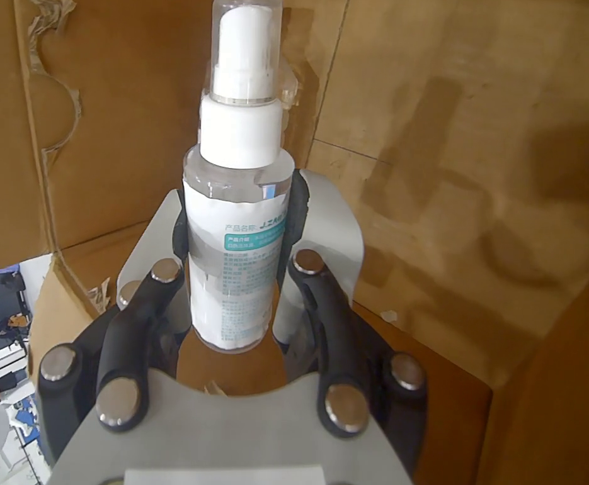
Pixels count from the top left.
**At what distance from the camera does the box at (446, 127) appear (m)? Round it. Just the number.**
0.17

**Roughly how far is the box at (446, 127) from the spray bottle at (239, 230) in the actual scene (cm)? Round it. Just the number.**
14

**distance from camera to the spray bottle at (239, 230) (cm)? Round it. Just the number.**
10

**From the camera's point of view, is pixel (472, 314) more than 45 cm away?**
no

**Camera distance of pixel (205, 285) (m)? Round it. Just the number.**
0.12

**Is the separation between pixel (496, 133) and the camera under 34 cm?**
yes

